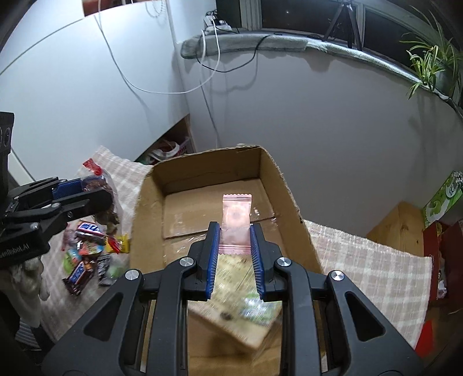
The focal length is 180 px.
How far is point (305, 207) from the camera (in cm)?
78.0
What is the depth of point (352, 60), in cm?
29.7
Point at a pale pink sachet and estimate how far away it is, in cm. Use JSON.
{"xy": [235, 219], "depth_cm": 12.4}
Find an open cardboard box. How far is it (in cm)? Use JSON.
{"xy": [272, 170], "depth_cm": 22.3}
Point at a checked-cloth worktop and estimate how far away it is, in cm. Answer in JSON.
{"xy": [370, 260], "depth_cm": 17.1}
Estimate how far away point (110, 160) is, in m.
0.355
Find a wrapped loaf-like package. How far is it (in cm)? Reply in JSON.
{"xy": [240, 306], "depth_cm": 13.4}
